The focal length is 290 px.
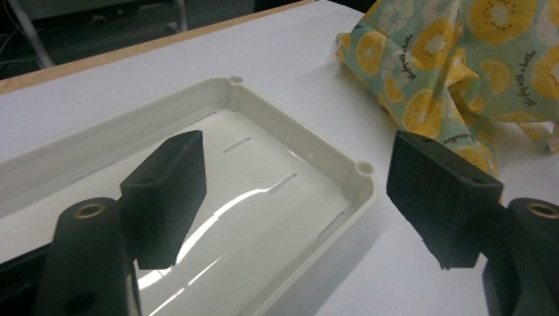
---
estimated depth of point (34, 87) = 0.319 meters.
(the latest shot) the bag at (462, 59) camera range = 0.287 meters.
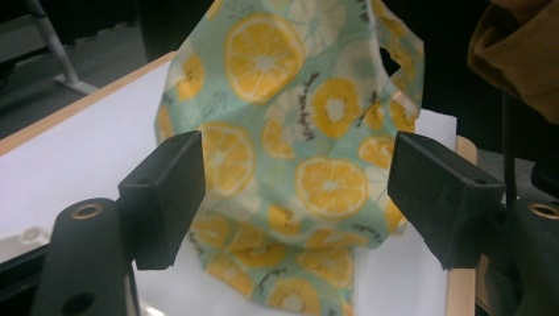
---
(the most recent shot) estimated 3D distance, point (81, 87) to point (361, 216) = 1.877 meters.
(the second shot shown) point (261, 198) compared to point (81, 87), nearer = Point (261, 198).
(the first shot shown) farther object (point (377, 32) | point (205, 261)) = Point (377, 32).
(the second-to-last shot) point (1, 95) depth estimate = 0.305 meters.
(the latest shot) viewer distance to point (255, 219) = 0.183 meters.
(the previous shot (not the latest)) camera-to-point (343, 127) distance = 0.331 meters.
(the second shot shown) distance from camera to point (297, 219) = 0.184 meters.
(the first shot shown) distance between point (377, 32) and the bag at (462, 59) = 0.099 meters.
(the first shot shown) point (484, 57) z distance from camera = 0.283 meters.
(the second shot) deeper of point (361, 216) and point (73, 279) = Point (361, 216).
